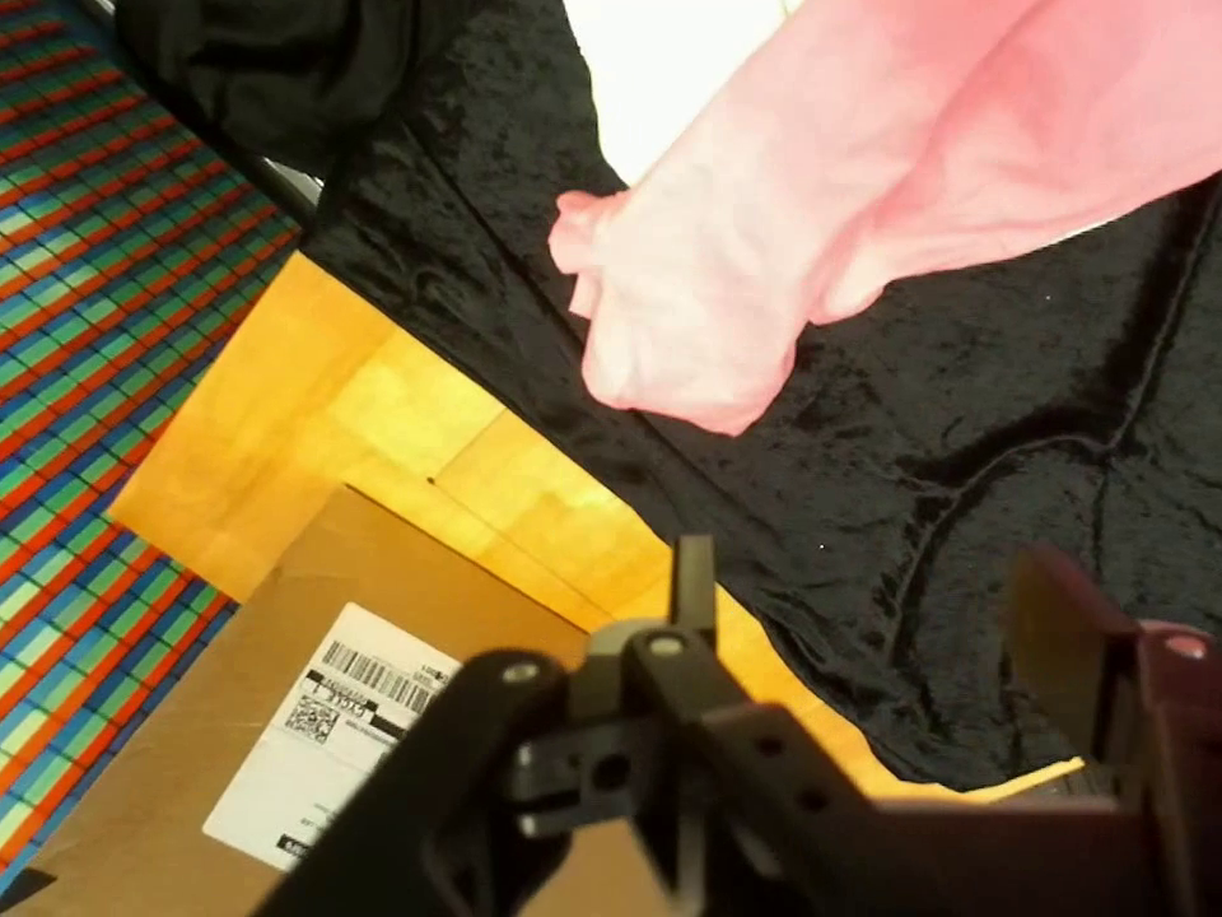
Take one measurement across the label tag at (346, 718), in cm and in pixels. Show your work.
Physical size ≈ 15.6 cm
Endpoints: (254, 856), (405, 632)
Size in the image = √((405 - 254)² + (856 - 632)²) = 270 px
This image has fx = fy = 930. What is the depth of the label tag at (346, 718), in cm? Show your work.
Distance = focal length × physical size / size in the image = 930 × 15.6 / 270 = 53.7 cm
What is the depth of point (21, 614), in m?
0.89
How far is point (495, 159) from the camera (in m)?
0.47
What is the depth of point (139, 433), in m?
1.08
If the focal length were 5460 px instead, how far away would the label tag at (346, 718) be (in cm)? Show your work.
Distance = focal length × physical size / size in the image = 5460 × 15.6 / 270 = 315.5 cm
